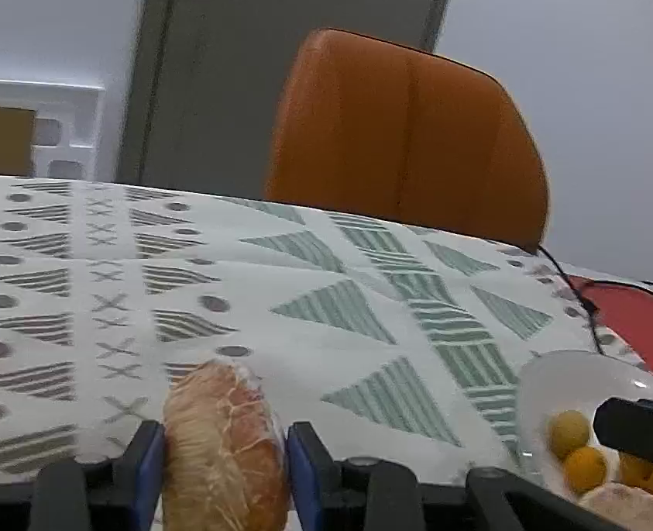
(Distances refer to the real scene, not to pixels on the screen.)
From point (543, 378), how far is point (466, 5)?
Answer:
155 cm
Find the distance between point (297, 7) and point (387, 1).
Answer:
28 cm
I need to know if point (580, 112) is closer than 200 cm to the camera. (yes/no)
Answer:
yes
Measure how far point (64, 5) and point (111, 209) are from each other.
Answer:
126 cm
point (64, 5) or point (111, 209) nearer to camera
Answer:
point (111, 209)
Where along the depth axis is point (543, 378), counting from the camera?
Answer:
31 cm
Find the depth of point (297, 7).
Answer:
155 cm
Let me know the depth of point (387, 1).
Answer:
162 cm
